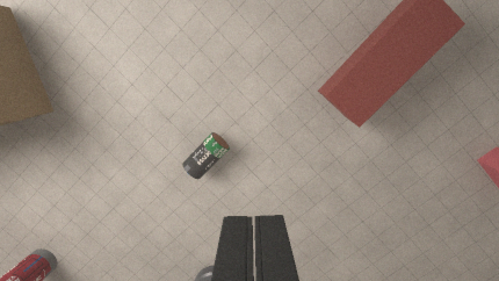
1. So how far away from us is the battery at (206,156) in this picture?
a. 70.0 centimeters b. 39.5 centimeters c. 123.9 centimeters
b.
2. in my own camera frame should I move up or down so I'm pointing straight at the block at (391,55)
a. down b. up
b.
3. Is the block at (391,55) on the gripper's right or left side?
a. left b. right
b.
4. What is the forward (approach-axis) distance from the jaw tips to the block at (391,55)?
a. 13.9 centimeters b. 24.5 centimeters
b.
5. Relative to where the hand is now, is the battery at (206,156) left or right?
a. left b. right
a.
